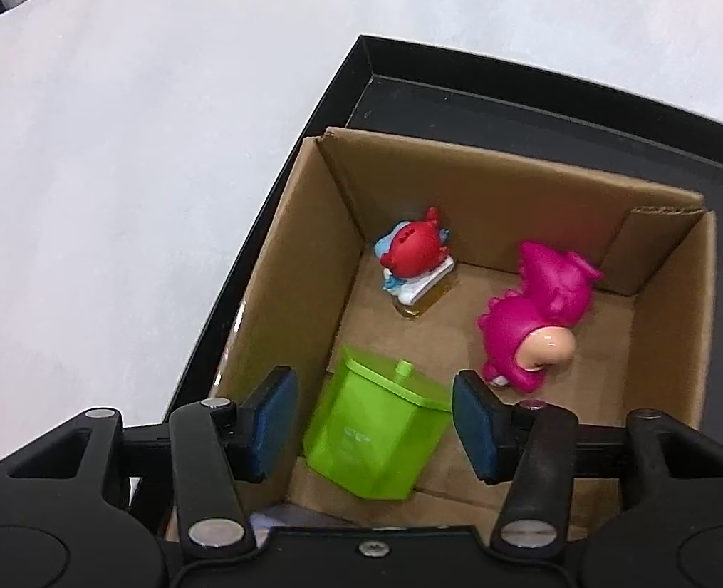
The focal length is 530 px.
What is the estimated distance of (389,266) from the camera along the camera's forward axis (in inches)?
8.70

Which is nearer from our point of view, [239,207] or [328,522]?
[328,522]

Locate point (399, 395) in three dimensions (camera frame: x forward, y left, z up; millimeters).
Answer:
(198, -14, -38)

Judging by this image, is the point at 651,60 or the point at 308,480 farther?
the point at 651,60

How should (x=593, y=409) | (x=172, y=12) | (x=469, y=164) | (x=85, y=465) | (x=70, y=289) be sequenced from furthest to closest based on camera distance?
(x=172, y=12) > (x=70, y=289) > (x=593, y=409) > (x=469, y=164) > (x=85, y=465)

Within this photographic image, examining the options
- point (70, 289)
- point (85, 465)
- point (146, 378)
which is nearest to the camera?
point (85, 465)

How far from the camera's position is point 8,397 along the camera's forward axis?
30.0 centimetres

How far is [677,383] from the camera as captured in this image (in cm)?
16.0

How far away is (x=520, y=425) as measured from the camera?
0.098 metres

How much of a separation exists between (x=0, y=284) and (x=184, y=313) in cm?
17.3

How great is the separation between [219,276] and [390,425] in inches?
5.78

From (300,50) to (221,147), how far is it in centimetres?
8.9

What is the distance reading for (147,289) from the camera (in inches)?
11.94

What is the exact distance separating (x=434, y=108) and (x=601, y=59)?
4.65 inches

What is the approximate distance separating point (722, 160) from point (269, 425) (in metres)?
0.289

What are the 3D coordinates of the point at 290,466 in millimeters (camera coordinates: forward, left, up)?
(240, 33, -81)

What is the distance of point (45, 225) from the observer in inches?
13.26

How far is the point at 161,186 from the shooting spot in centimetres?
32.5

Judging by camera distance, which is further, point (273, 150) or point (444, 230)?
point (273, 150)

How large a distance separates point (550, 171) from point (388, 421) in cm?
11.0

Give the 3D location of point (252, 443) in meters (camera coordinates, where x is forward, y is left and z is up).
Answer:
(0.100, 0.021, -0.030)

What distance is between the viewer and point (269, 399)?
11.7 centimetres

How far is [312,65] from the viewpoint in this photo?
1.089 feet
